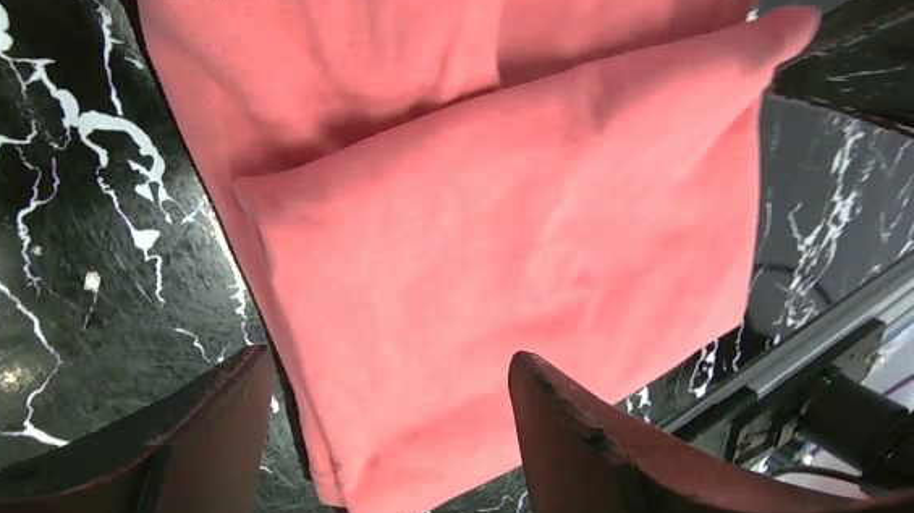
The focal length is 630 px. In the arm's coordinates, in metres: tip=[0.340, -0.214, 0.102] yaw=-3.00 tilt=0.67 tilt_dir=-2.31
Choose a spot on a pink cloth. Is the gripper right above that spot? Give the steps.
Pink cloth: at (466, 107)
Spot straight below the gripper: (287, 267)
Error right in the image ≈ 0.065 m
Error up in the image ≈ 0.043 m
Image right, in the arm's axes = (cos(yaw), sin(yaw)) = (cos(-3.00), sin(-3.00)) = (-0.990, -0.141)
Image up, in the arm's axes = (-sin(yaw), cos(yaw)) = (0.141, -0.990)
Move = error right × image right + error up × image up = 0.065 × (-0.990, -0.141) + 0.043 × (0.141, -0.990) = (-0.058, -0.052) m
New position = tip + move = (0.340, -0.214) + (-0.058, -0.052) = (0.282, -0.266) m
Length of the move = √((-0.058)² + (-0.052)²) = 0.078 m
Lined up (within 0.02 m)? 0.078 ≥ 0.02, so no
